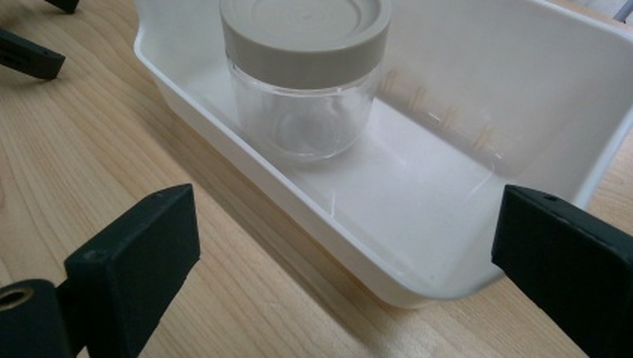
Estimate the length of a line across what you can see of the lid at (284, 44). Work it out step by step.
True size ~ 6.9 cm
Edges: (226, 44), (384, 44)
Size in pixels = 384 - 226 = 158 px
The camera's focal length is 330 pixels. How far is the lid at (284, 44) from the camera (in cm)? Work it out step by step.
Depth = focal length * true size / size in pixels = 330 * 6.9 / 158 = 14.4 cm
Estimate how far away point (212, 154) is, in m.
0.211
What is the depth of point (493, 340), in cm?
15.5
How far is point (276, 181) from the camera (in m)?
0.145
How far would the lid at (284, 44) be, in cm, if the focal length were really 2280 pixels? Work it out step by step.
Depth = focal length * true size / size in pixels = 2280 * 6.9 / 158 = 99.6 cm
